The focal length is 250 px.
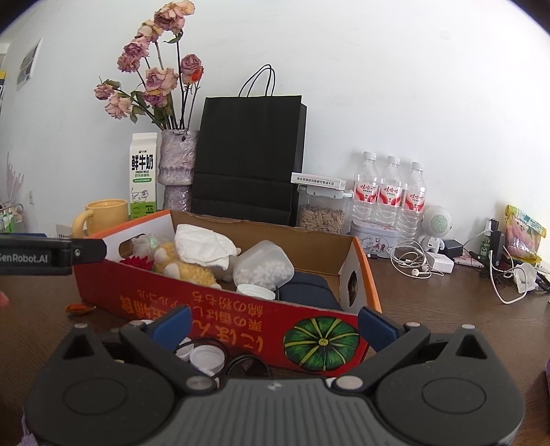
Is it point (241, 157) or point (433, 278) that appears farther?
point (241, 157)

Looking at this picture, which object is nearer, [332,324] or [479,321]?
[332,324]

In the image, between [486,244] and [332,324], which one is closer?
[332,324]

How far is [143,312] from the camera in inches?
8.64

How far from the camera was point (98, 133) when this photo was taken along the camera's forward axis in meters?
0.757

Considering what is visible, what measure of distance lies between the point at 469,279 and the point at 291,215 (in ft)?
1.435

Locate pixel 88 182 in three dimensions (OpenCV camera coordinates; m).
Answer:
(-0.779, -0.274, 0.832)

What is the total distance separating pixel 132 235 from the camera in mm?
334

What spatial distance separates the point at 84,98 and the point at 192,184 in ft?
2.652

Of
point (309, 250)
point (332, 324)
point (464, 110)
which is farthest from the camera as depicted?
point (464, 110)

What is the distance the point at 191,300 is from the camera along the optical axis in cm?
19.8

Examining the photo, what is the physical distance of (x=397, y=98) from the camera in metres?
0.518

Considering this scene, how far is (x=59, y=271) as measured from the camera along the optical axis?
0.116 metres

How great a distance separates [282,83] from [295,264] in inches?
19.36

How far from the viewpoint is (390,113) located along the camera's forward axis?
53.6 centimetres

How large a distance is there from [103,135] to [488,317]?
124.0 centimetres

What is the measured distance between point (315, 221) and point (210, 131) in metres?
0.329

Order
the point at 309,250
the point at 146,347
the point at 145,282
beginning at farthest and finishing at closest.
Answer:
1. the point at 309,250
2. the point at 145,282
3. the point at 146,347

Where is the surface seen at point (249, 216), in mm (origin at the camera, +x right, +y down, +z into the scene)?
(-59, -73, 585)

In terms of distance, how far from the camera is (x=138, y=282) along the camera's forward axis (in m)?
0.207

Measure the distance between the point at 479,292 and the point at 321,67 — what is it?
25.55 inches

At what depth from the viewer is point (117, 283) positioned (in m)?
0.215

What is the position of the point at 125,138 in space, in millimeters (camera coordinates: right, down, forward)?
(-534, -391, 733)
